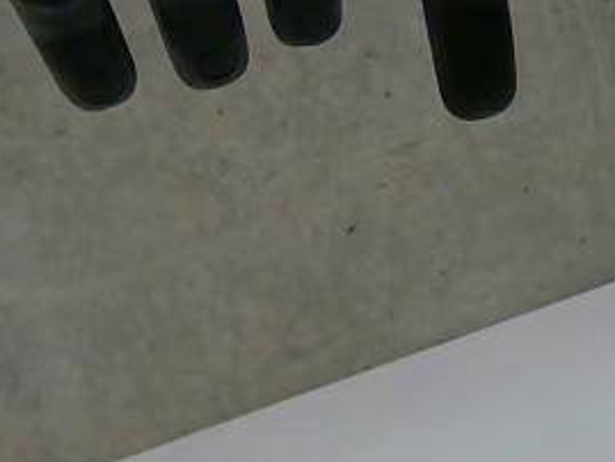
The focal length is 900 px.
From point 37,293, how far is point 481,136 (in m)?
0.318

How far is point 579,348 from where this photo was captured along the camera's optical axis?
0.509 m

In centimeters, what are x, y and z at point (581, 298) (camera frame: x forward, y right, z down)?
(63.0, 19.9, 4.8)

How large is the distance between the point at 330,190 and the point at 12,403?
25.5 cm

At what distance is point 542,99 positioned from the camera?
2.102 ft

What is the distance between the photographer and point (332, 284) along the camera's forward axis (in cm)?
63.9

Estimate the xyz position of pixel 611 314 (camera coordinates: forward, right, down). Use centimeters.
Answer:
(55.8, 19.6, 5.3)

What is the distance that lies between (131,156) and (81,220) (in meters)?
0.053

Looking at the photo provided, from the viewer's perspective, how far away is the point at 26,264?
62.6cm

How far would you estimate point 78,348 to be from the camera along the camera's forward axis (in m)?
0.631

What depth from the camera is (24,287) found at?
0.626 meters

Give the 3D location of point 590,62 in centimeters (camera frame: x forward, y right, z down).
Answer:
(64.1, 20.6, -12.3)

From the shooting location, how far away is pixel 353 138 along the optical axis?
2.080ft

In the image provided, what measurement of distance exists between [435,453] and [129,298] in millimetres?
279

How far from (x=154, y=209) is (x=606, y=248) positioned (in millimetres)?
325

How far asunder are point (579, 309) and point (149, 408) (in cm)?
30.4

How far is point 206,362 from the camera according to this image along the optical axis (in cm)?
63.6

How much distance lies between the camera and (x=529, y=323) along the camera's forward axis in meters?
0.615
